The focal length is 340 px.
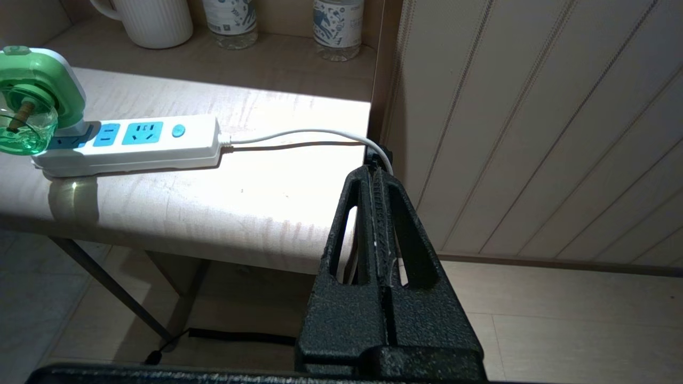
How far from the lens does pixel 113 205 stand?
0.313 metres

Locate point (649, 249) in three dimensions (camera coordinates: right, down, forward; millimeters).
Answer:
(956, 179, 1077)

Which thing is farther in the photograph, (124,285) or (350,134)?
(124,285)

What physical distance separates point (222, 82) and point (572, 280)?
120.8cm

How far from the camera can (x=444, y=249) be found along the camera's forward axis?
1111 millimetres

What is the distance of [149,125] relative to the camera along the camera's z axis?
330 mm

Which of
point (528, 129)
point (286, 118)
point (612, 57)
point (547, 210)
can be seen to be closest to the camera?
point (286, 118)

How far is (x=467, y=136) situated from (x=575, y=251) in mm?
659

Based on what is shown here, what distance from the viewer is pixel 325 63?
48.3cm

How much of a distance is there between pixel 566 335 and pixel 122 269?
1350 millimetres

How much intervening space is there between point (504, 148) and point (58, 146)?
2.538ft

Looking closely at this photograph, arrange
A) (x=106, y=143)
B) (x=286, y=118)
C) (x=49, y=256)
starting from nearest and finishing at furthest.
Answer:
1. (x=106, y=143)
2. (x=286, y=118)
3. (x=49, y=256)

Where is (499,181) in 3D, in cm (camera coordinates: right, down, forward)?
(38.5, -2.7, 86.0)

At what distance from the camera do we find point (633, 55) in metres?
0.597

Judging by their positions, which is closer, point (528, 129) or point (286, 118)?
point (286, 118)

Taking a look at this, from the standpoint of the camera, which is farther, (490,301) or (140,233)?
(490,301)

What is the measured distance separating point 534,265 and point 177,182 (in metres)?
1.158

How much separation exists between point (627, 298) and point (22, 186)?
1.481 meters

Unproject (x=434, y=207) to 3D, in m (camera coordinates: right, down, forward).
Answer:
(0.246, 0.042, 0.953)

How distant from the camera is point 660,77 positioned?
62.8cm

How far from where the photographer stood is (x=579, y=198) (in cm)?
89.6

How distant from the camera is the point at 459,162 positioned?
0.813 metres

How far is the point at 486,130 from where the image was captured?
73.8 centimetres
